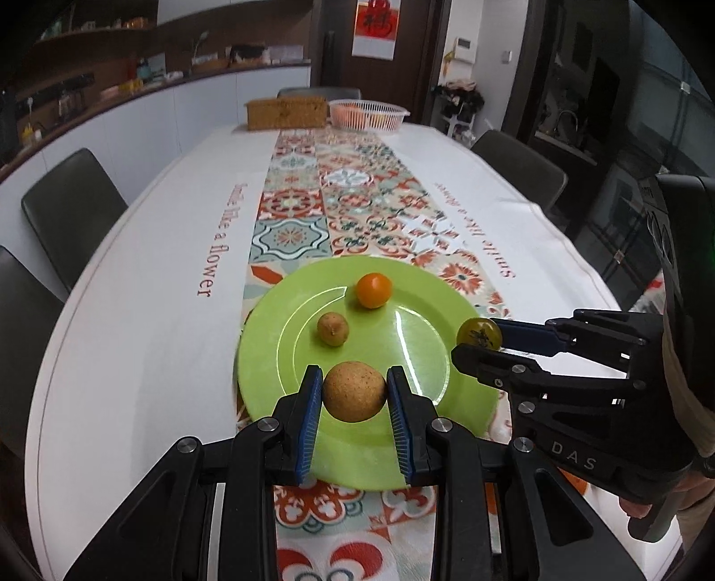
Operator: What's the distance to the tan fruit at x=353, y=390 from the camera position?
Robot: Roughly 0.106 m.
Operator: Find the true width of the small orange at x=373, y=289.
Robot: Roughly 0.035 m.
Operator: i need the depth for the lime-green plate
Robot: Roughly 0.248 m.
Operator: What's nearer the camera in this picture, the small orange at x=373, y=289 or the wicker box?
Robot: The small orange.
